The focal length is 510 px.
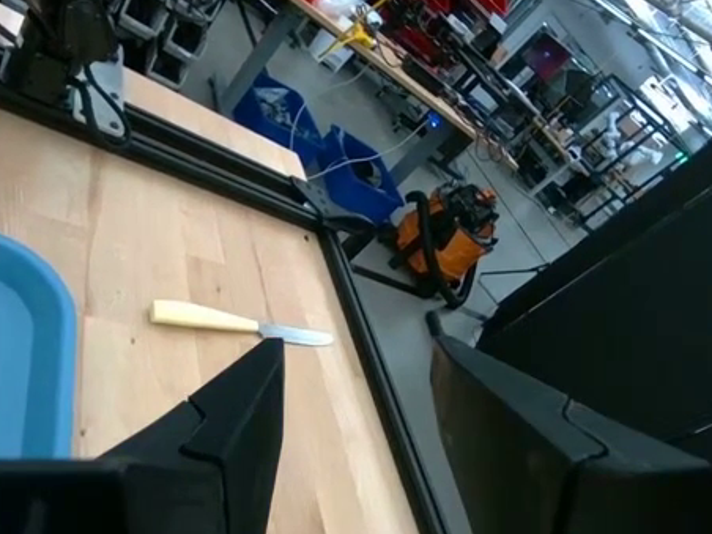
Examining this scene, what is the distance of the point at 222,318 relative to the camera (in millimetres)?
445

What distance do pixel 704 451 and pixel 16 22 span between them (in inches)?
83.95

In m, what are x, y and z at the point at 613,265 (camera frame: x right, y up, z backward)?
(1.207, 0.007, -2.518)

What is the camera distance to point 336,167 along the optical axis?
2727 millimetres

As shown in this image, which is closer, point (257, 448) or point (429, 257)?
point (257, 448)

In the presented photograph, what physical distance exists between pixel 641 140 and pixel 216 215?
17.064ft

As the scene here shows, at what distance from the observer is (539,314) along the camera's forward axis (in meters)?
2.658

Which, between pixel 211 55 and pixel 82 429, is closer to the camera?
pixel 82 429

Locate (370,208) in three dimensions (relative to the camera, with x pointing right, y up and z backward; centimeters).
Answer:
(7.7, 33.0, -291.3)

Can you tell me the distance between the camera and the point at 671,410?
1905 millimetres

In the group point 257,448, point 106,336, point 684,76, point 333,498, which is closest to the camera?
point 257,448

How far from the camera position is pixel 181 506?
0.044 m

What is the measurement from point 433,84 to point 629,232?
3.977 feet

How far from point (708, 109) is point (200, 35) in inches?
188.22

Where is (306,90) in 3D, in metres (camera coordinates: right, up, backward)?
(-0.339, 1.182, -3.389)

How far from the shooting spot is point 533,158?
5.137 meters

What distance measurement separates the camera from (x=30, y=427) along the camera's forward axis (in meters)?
0.281

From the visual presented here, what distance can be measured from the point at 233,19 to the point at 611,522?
4.061 meters

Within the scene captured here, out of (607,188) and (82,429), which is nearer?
(82,429)

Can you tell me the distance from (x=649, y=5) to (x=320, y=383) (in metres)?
5.778

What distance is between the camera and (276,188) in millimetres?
660

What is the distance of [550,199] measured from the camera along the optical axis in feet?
16.851

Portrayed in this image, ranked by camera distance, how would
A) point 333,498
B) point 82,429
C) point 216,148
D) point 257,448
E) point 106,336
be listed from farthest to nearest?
point 216,148 > point 333,498 > point 106,336 > point 82,429 > point 257,448
